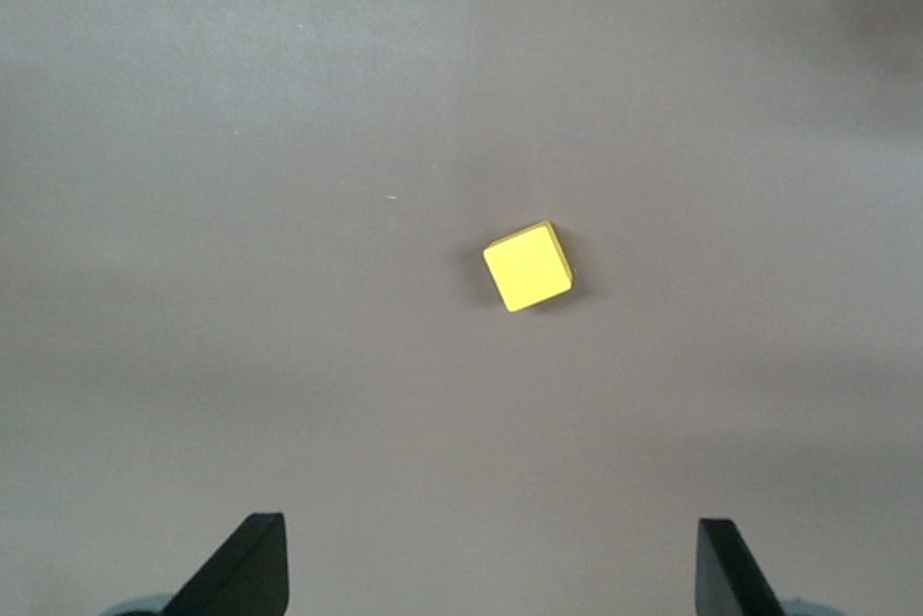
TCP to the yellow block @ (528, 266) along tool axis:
340 millimeters
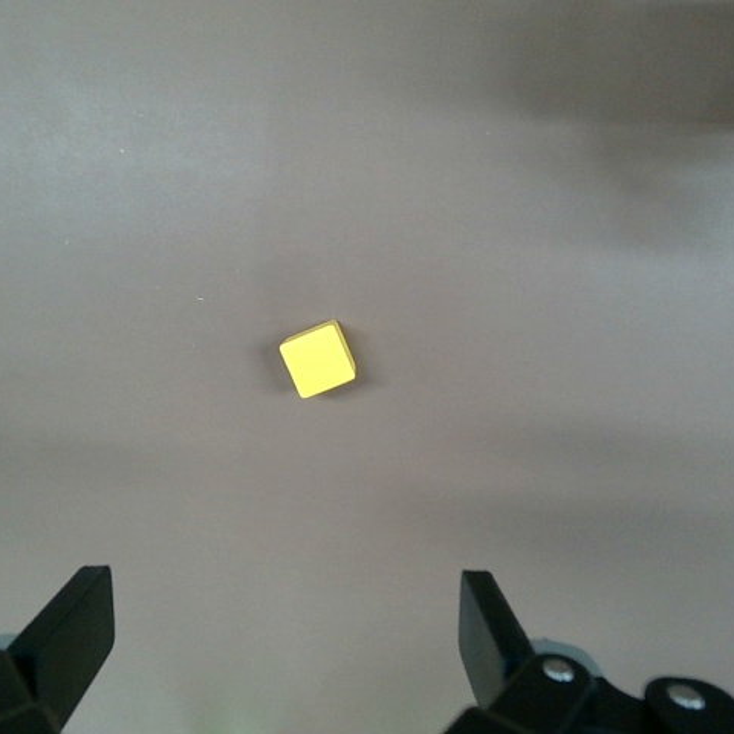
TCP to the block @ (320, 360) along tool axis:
332 millimeters
